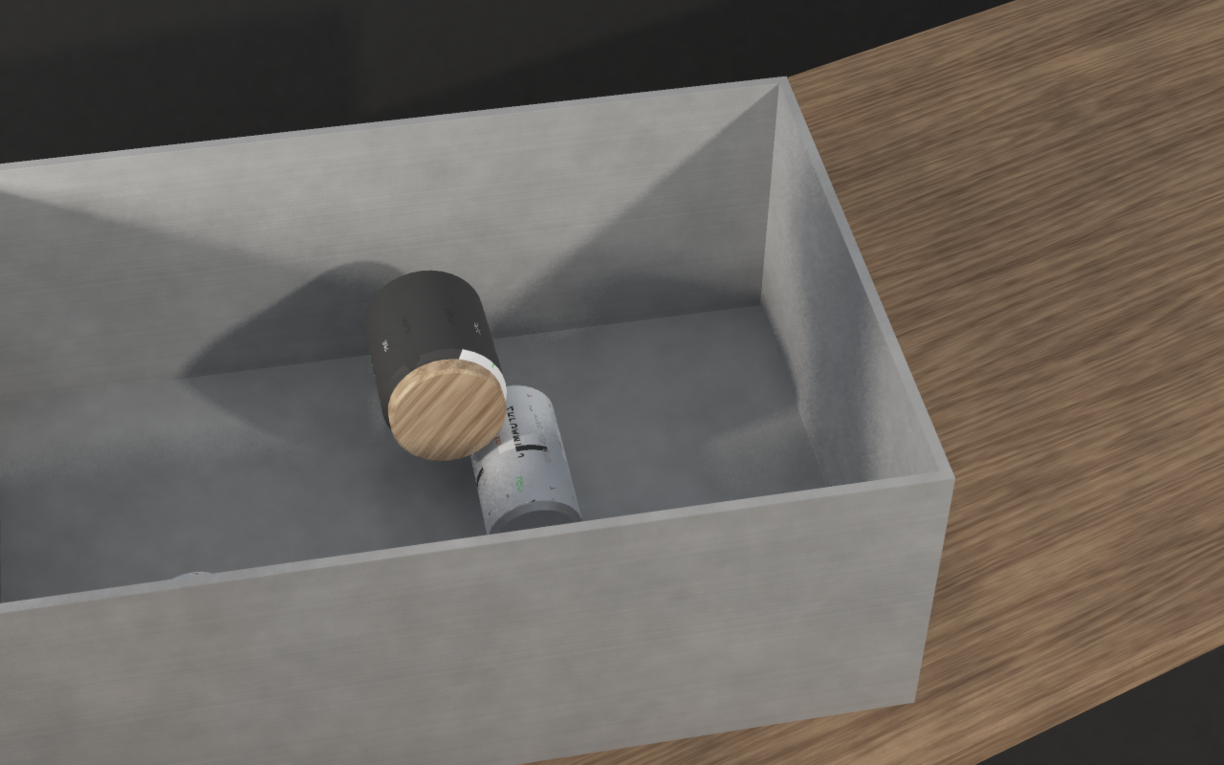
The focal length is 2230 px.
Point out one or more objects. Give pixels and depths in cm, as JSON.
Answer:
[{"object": "jar", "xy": [435, 365], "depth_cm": 150.7}]

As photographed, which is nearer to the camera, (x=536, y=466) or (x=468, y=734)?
(x=468, y=734)

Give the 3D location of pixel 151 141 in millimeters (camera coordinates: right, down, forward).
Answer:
(-427, -224, 2072)

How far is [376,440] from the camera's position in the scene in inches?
64.73

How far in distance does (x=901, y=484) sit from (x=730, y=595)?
0.128 meters

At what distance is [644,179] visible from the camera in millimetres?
1639

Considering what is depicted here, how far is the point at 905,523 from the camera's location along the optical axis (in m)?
1.351

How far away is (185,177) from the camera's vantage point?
1.554 metres

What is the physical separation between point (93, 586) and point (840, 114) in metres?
0.775

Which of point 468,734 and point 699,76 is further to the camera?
point 699,76

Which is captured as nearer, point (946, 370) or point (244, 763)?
point (244, 763)

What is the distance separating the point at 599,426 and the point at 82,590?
1.281 ft

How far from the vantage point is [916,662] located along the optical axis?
145.4 centimetres

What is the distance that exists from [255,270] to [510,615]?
16.32 inches

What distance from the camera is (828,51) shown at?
2.458 metres

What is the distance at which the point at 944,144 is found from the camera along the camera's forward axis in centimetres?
190.5

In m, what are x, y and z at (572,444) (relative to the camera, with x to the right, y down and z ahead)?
(-0.029, 0.045, 1.645)

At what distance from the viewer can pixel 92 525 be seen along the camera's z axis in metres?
1.581
